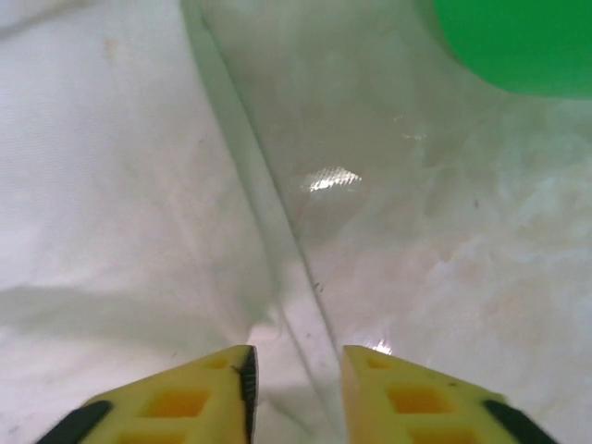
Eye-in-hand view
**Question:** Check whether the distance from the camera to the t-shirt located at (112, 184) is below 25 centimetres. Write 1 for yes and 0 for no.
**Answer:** 1

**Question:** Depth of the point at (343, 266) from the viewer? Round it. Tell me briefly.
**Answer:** Approximately 12 centimetres.

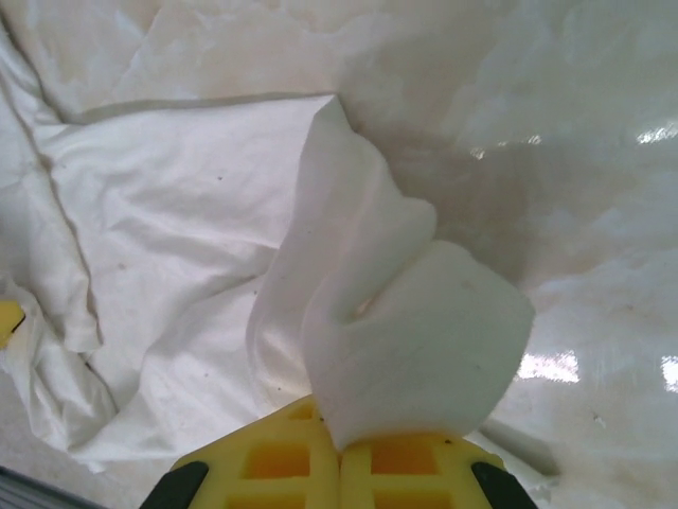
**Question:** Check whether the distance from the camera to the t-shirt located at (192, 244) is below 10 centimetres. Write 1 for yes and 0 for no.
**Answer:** 0

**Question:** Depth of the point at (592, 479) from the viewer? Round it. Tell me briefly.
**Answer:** Approximately 20 centimetres.

